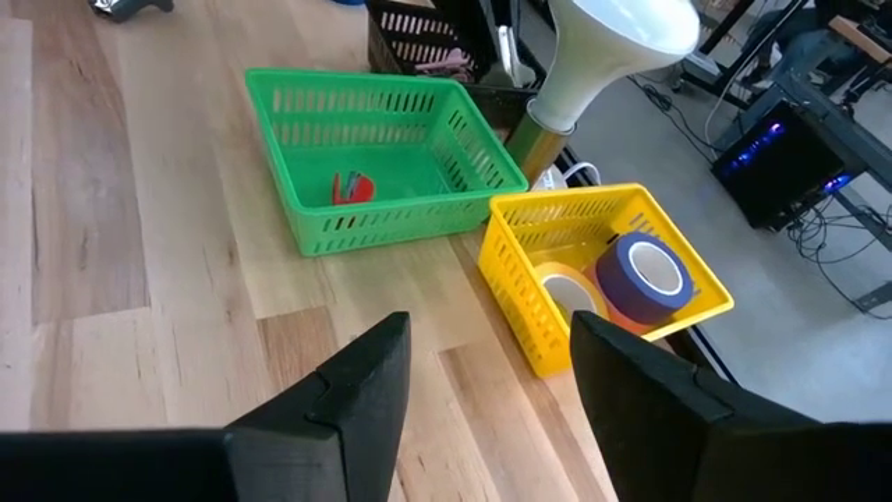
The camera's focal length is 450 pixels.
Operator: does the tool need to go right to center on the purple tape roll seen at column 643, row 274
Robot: yes
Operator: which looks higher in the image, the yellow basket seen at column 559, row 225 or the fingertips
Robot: the yellow basket seen at column 559, row 225
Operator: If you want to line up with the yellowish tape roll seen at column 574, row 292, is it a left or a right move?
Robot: right
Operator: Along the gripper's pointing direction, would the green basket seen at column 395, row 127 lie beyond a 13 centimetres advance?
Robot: yes
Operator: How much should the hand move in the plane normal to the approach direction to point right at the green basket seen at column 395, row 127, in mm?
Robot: left 57 millimetres, then up 24 millimetres
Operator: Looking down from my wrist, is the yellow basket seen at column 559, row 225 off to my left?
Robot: no
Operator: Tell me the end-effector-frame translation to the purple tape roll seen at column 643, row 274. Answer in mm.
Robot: right 112 millimetres, then down 63 millimetres, then forward 179 millimetres
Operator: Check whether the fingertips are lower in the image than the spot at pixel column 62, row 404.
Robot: no
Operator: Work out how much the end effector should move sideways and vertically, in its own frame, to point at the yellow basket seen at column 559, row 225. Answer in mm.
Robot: right 65 millimetres, then down 42 millimetres
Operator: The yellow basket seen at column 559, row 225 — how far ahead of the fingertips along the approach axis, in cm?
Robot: 22.2 centimetres
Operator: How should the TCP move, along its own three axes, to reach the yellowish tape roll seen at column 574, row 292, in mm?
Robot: right 67 millimetres, then down 74 millimetres, then forward 175 millimetres
